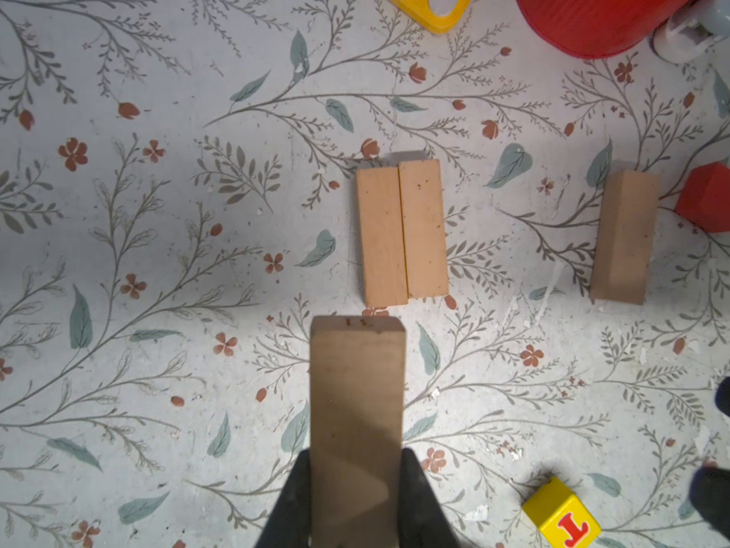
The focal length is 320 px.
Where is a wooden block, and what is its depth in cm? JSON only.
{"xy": [355, 346], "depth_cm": 8.1}
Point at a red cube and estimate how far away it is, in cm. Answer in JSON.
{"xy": [716, 197], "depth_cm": 19.9}
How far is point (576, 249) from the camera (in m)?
0.209
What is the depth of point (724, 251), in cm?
21.6
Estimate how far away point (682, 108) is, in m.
0.212
